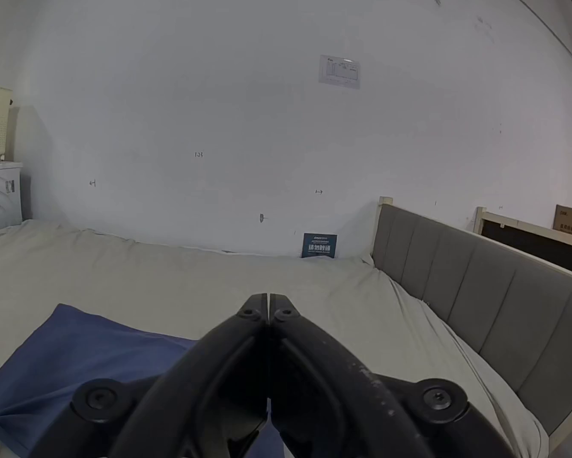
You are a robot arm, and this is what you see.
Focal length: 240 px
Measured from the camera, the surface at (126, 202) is 111.5 cm away.
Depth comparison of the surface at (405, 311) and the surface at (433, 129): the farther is the surface at (433, 129).
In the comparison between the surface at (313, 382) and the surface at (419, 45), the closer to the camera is the surface at (313, 382).
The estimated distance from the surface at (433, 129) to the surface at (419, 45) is 53.0 cm.
